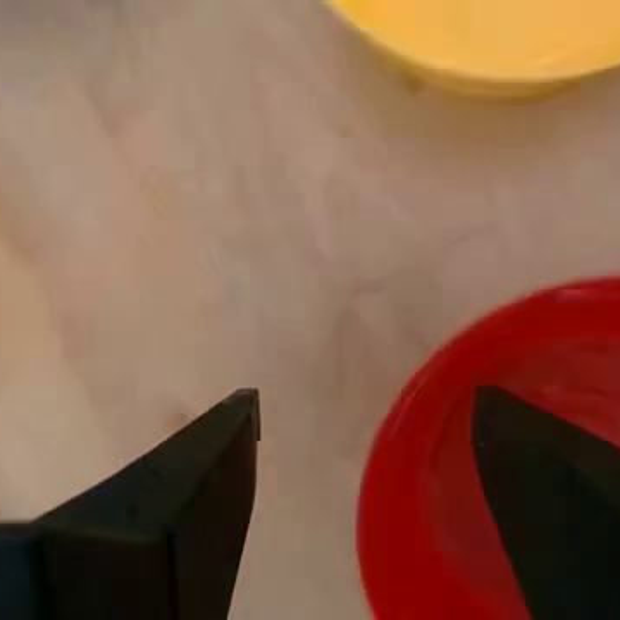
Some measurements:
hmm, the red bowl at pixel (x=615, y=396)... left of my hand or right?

Right

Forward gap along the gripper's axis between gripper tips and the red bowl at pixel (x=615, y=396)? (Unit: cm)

3.2 cm

